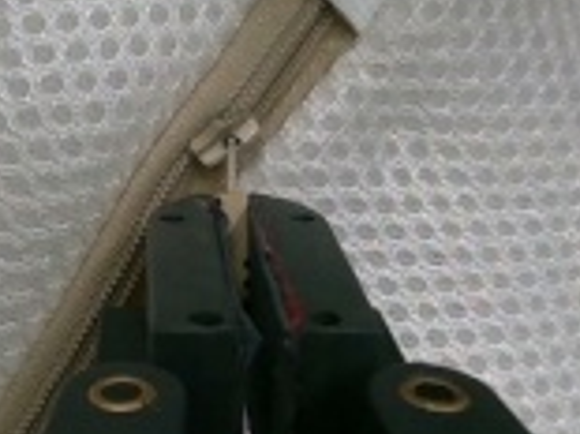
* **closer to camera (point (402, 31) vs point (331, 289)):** point (331, 289)
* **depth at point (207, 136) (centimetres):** 12.6
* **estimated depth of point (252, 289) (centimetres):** 9.6
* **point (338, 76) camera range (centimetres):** 13.2
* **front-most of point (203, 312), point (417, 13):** point (203, 312)
